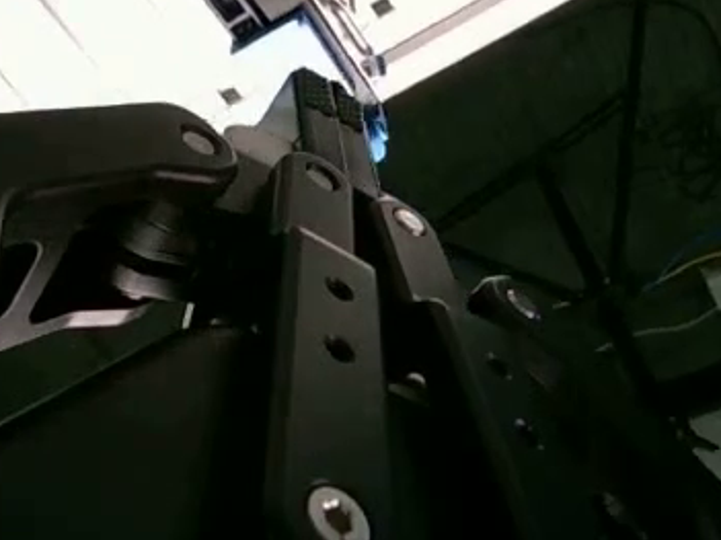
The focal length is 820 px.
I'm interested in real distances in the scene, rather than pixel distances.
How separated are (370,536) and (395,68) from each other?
1.036 ft

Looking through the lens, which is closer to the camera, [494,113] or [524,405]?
[524,405]

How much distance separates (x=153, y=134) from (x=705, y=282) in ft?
5.36

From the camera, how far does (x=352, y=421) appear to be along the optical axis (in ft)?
0.26

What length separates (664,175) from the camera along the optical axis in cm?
142.8

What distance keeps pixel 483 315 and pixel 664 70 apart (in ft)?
4.29

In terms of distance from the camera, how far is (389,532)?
7.0 centimetres

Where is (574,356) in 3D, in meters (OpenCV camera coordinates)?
(0.029, 0.012, 0.120)

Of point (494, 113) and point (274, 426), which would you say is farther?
point (494, 113)

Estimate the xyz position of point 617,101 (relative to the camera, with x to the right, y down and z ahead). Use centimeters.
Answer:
(40.3, -26.8, 131.6)

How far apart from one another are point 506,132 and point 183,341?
4.256 feet

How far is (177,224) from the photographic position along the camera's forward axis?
0.356ft

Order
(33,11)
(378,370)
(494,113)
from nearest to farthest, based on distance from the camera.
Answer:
(378,370) < (33,11) < (494,113)

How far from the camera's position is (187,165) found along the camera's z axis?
0.346 ft

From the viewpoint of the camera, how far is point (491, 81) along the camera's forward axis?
1280 mm

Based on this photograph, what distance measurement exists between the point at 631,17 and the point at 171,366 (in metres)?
1.29

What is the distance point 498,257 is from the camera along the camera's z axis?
1.49 meters

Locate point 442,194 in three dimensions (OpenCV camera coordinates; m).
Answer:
(0.137, -0.131, 1.404)

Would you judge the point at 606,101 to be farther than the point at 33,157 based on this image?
Yes

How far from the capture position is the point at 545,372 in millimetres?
115

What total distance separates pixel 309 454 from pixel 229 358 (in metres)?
0.02

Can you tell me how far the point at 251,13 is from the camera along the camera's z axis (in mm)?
183

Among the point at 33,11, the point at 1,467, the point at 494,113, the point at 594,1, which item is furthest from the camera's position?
the point at 494,113
